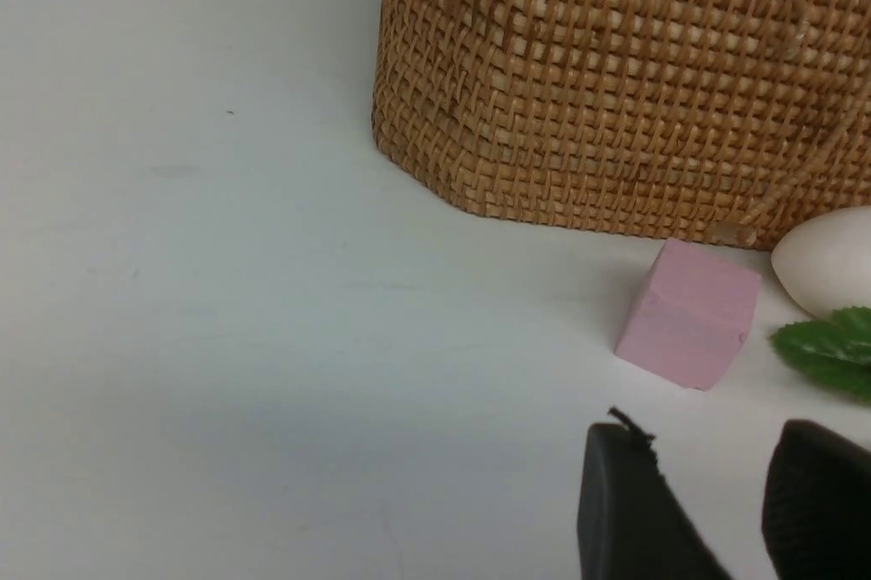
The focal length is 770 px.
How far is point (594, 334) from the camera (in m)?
0.274
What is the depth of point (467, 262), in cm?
29.1
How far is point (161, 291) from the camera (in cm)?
25.4
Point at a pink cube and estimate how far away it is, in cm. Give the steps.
Position in the image: (687, 313)
Opposite edges: (662, 377), (721, 256)
Size in pixels = √((721 − 662)² + (377 − 256)²) = 135 px
Actual size ≈ 4.6 cm
Depth = focal length × actual size / size in pixels = 770 × 4.6 / 135 = 26.2 cm
